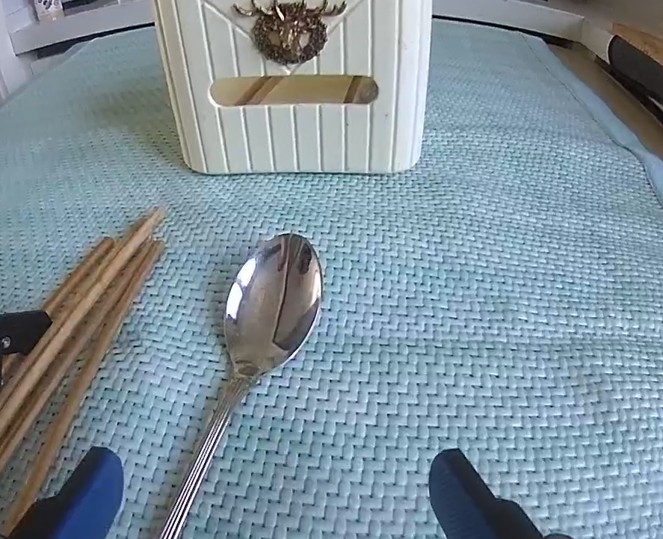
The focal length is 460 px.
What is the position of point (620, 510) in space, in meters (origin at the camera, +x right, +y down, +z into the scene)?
(0.115, 0.086, 0.133)

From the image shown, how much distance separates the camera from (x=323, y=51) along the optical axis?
23.1 centimetres

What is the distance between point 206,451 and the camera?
0.495 feet

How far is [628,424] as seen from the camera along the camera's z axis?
0.160 m

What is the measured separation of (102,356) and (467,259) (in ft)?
0.596

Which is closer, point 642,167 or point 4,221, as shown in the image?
point 4,221

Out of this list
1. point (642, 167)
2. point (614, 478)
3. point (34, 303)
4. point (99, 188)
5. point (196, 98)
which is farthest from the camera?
point (642, 167)

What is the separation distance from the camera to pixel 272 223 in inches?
9.52

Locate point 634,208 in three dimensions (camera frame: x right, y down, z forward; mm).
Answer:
(223, -51, 282)

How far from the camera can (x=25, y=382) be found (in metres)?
0.165

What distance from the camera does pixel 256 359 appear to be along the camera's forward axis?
0.175 metres

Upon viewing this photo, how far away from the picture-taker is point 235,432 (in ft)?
0.524

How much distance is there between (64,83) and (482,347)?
576mm

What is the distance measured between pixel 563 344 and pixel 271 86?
20.3 centimetres

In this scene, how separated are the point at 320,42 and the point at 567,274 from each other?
0.179 meters

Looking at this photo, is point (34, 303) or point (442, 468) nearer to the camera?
point (442, 468)

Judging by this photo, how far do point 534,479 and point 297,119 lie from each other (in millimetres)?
221

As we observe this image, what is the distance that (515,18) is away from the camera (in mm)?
610

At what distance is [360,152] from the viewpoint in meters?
0.276

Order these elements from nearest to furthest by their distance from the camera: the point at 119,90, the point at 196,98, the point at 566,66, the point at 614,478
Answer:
the point at 614,478 < the point at 196,98 < the point at 119,90 < the point at 566,66

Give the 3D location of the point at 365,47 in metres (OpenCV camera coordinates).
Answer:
(0.021, -0.121, 0.229)

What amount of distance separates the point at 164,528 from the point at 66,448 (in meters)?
0.054

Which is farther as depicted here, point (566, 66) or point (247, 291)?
point (566, 66)
